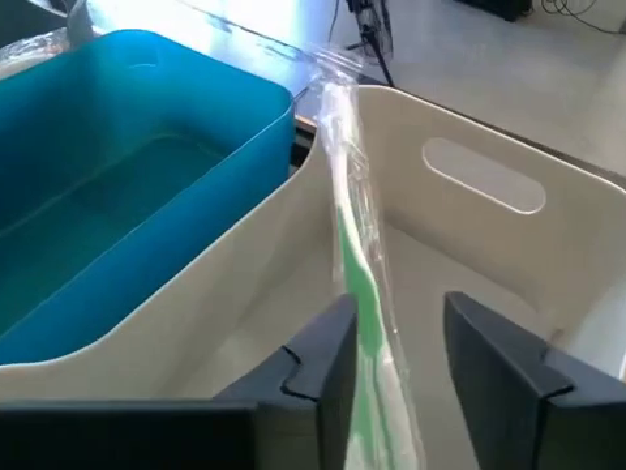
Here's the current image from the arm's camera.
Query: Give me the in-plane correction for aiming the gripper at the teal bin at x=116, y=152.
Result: left 16.5 cm / up 1.3 cm
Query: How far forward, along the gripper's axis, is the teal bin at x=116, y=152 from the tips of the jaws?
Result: 16.3 cm
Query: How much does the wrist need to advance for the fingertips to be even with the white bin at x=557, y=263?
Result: 7.0 cm
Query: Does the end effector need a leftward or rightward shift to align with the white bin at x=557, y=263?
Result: right
